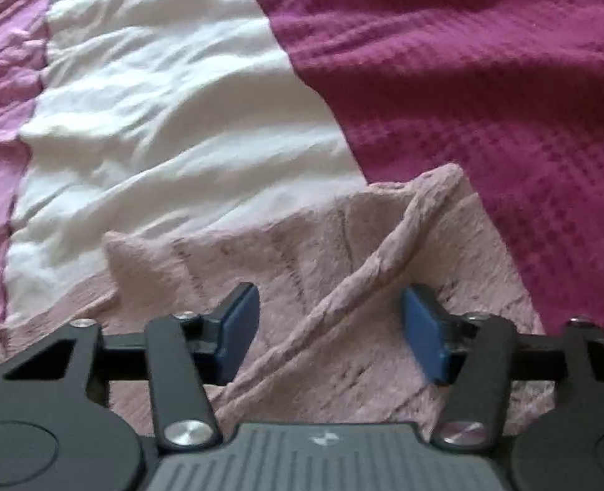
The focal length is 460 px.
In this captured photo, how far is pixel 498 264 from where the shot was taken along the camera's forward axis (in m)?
0.14

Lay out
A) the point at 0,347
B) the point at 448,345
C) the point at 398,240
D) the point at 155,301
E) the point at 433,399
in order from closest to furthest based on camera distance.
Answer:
the point at 448,345, the point at 433,399, the point at 398,240, the point at 155,301, the point at 0,347

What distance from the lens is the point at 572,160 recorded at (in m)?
0.15

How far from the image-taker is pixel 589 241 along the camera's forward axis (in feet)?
0.46

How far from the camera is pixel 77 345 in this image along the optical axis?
0.08 meters

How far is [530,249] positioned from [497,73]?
7.8 cm

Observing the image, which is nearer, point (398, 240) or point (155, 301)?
point (398, 240)

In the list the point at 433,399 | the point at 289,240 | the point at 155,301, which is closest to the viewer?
the point at 433,399

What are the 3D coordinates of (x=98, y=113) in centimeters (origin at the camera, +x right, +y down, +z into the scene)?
(-17.5, -10.8, 35.9)

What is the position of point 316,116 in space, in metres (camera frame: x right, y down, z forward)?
(0.007, -0.066, 0.233)

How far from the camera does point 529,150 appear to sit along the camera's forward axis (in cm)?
16.3

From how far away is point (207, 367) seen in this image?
0.313ft

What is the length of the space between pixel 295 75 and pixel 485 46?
0.10 meters

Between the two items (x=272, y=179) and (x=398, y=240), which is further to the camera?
(x=272, y=179)

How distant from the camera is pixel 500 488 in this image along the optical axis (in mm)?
47

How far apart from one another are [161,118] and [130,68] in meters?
0.14

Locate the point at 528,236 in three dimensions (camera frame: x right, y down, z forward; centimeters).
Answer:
(8.0, -0.2, 15.3)

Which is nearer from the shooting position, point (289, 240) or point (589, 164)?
point (589, 164)

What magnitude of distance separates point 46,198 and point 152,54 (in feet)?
0.51

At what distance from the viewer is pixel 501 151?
0.17 m

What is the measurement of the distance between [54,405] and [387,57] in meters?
0.20

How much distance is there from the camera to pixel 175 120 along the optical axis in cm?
28.0

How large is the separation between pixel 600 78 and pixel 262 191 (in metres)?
0.16
